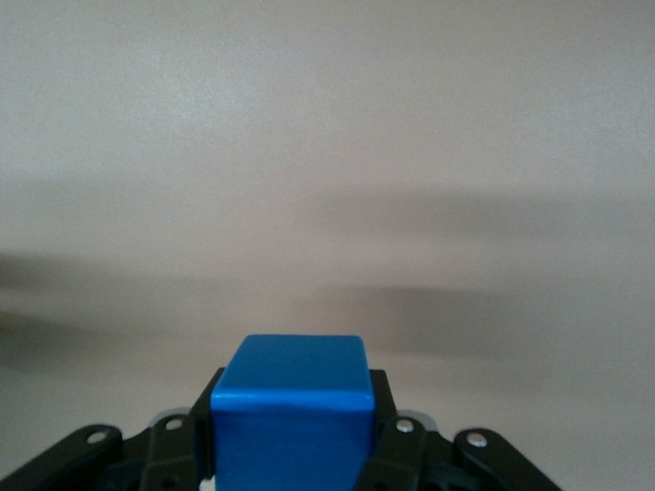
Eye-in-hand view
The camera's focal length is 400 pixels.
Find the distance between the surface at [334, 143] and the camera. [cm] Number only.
27.4
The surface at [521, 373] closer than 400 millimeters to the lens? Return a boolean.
true
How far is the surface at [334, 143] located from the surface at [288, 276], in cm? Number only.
10.3
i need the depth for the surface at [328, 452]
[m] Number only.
0.121
